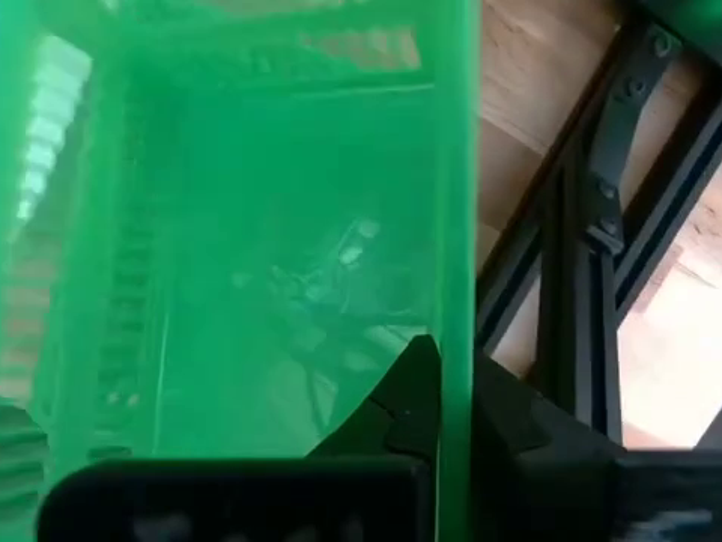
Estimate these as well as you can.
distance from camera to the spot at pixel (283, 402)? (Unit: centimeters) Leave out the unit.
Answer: 17.3
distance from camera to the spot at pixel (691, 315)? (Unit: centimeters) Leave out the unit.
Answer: 27.6
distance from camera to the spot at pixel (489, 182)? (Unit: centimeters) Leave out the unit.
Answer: 24.5
